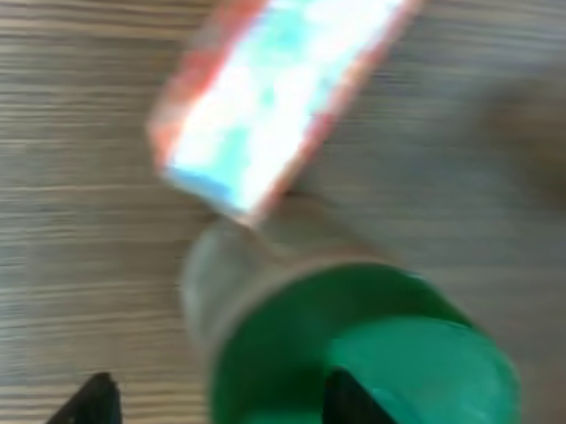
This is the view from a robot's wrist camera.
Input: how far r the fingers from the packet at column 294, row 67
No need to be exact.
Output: 3 in.
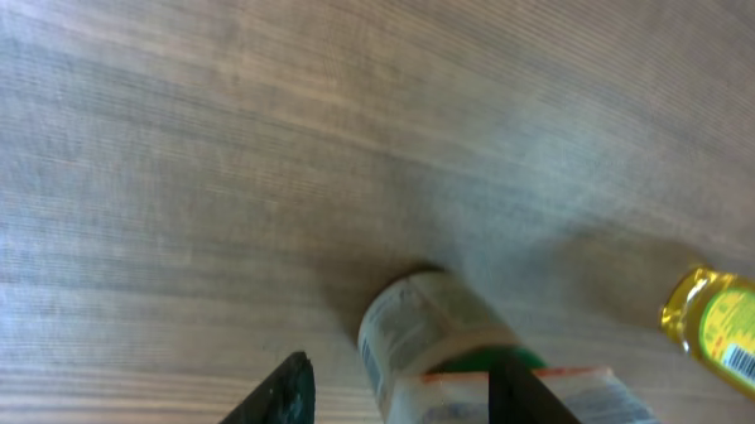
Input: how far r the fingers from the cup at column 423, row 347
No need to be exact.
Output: 2 in.
